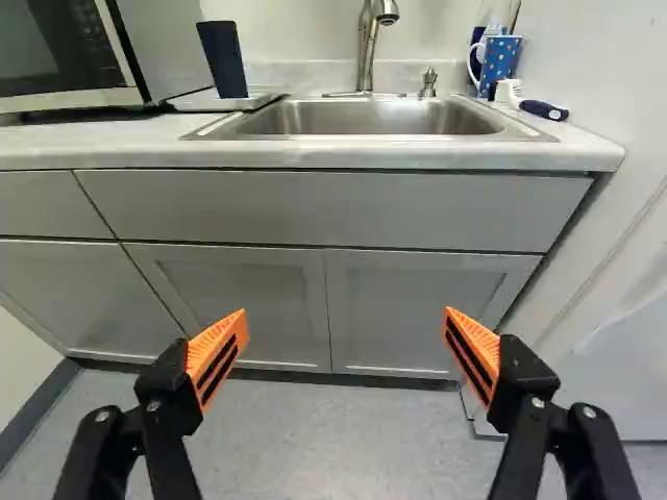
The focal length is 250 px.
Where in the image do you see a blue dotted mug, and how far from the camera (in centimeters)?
[497,68], 62.1 centimeters

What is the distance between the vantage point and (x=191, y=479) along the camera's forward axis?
0.080 m

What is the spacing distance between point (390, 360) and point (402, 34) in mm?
946

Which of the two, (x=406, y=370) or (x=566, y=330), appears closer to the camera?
(x=566, y=330)

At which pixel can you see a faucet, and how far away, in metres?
[367,47], 0.629 metres

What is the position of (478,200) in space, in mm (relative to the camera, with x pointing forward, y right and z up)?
(404, 222, 98)

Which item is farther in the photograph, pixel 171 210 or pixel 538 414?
pixel 171 210

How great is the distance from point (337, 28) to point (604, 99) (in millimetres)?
690

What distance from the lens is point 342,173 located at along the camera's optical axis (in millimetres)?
395

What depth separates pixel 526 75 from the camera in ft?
1.896

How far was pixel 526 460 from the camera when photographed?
0.275 feet

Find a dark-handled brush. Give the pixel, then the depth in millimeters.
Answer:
(543,110), 486 millimeters

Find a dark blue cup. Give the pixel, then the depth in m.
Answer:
[222, 59], 0.520 m

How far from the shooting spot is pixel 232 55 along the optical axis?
0.517 m

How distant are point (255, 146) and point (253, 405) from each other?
2.422 ft

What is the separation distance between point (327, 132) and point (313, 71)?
0.688 feet

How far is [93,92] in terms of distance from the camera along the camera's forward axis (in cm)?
50.0

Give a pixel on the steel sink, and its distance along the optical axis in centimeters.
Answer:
(365,121), 71.6 centimeters

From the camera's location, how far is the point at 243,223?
46.6 cm

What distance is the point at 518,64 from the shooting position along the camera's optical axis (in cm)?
61.0

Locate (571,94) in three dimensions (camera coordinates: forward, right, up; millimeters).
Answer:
(447, 426, 309)

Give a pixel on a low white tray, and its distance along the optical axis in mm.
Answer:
[226, 104], 542 mm

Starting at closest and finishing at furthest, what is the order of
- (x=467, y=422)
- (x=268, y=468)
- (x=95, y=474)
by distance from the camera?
(x=95, y=474) → (x=268, y=468) → (x=467, y=422)
